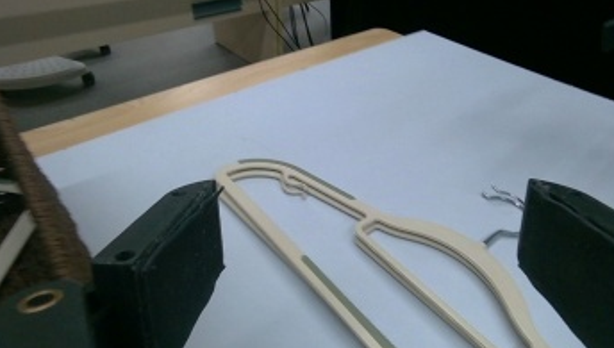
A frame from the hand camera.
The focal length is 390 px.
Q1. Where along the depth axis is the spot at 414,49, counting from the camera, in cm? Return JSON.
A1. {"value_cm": 63.1}

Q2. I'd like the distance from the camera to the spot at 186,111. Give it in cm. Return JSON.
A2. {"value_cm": 46.8}

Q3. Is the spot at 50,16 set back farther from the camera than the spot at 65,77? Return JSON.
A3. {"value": false}

